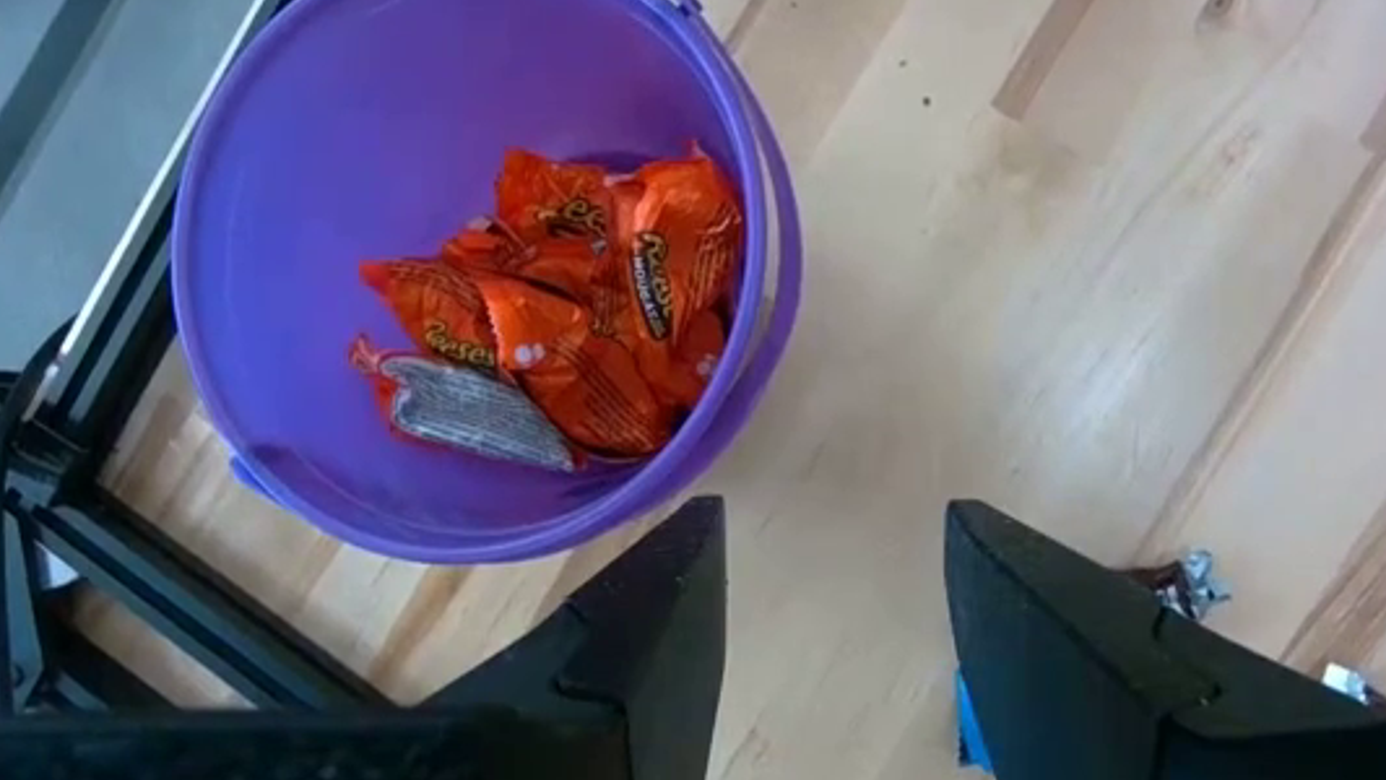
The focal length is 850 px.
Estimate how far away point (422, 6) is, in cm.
21.0
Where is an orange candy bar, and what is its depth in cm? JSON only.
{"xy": [432, 297], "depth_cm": 25.8}
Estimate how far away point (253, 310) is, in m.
0.218
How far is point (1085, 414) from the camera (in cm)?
28.2
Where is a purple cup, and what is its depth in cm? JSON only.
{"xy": [479, 42], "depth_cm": 22.9}
